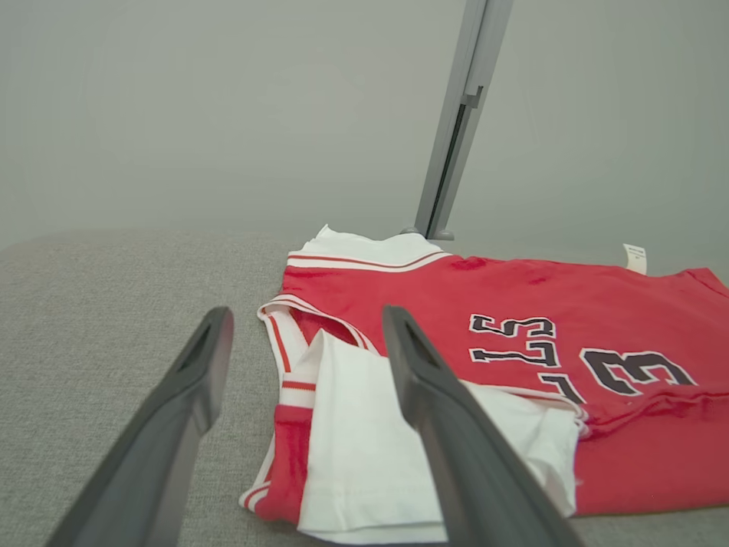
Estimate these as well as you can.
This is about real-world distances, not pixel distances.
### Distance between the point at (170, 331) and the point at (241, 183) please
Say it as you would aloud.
fifty-one centimetres

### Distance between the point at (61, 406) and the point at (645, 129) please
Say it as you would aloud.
ninety-four centimetres

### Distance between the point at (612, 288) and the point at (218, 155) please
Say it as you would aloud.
sixty-three centimetres

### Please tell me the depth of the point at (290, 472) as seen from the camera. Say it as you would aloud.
sixteen centimetres

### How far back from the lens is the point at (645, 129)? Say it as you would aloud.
seventy-four centimetres

